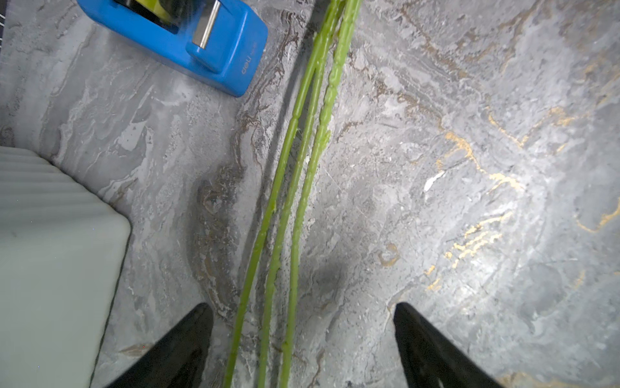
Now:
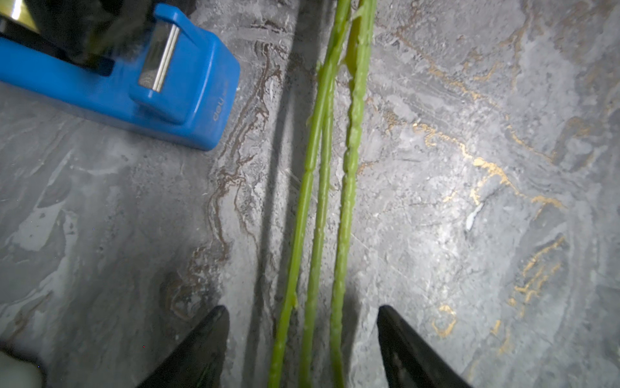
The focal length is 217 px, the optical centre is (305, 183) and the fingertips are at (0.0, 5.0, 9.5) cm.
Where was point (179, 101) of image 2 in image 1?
[217, 56]
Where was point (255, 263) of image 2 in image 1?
[260, 184]
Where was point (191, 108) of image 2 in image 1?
[225, 62]
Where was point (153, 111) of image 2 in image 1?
[200, 62]
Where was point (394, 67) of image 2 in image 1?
[393, 42]
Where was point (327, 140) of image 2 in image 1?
[314, 95]
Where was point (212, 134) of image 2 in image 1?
[241, 84]
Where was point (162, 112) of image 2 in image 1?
[206, 63]
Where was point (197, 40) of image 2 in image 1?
[232, 10]
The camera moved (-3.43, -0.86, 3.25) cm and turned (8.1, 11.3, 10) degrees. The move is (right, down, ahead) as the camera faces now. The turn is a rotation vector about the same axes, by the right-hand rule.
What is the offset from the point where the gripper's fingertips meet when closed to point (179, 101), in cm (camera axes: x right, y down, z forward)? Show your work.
Match in image 1: (217, 56)
Lens distortion: small
With the camera's turn undone = (217, 56) rotated by (-8.1, -11.3, -10) degrees = (151, 104)
Disparity in x = 151 - 179 = -28 px
Pixels from centre = 151 - 305 = -154 px
Depth = (focal length * move right - pixels from centre * move ahead) / disparity = (217 * (-3.43) - (-154) * 3.25) / (-28) = (-744.31 - (-500.5)) / (-28) = -243.81 / (-28) = 8.7 cm
Right of the camera: about -5.1 cm
Down from the camera: about -3.1 cm
Offset = (right, down, depth) - fingertips = (-5.1, -3.1, 8.7) - (0.0, 5.0, 9.5) = (-5.1, -8.1, -0.8) cm
Between the fingers? no
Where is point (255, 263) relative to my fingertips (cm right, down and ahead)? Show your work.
Match in image 1: (260, 184)
Lens distortion: small
With the camera's turn undone = (260, 184) rotated by (-8.1, -11.3, -10) degrees = (216, 228)
Disparity in x = 216 - 255 = -39 px
Pixels from centre = 216 - 305 = -89 px
Depth = (focal length * move right - pixels from centre * move ahead) / disparity = (217 * (-3.43) - (-89) * 3.25) / (-39) = (-744.31 - (-289.25)) / (-39) = -455.06 / (-39) = 11.7 cm
Right of the camera: about -2.7 cm
Down from the camera: about 4.0 cm
Offset = (right, down, depth) - fingertips = (-2.7, 4.0, 11.7) - (0.0, 5.0, 9.5) = (-2.7, -1.0, 2.2) cm
Between the fingers? no
